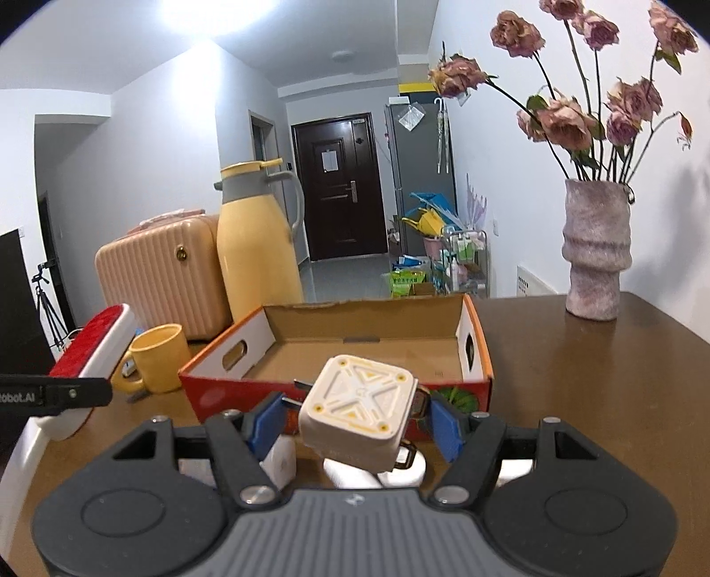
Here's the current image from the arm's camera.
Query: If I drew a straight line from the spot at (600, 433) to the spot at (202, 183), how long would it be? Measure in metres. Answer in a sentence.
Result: Measured point to point, the spot at (600, 433) and the spot at (202, 183) are 3.045 m apart.
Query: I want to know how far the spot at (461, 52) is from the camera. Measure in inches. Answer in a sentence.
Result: The z-distance from the camera to the spot at (461, 52) is 60.1 in.
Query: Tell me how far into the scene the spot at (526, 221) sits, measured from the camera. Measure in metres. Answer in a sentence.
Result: From where the picture was taken, the spot at (526, 221) is about 1.257 m away.
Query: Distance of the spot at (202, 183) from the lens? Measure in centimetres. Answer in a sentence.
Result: The estimated depth of the spot at (202, 183) from the camera is 248.4 cm.
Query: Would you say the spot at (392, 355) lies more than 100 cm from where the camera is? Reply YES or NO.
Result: NO
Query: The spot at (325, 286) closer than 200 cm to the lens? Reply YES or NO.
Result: NO
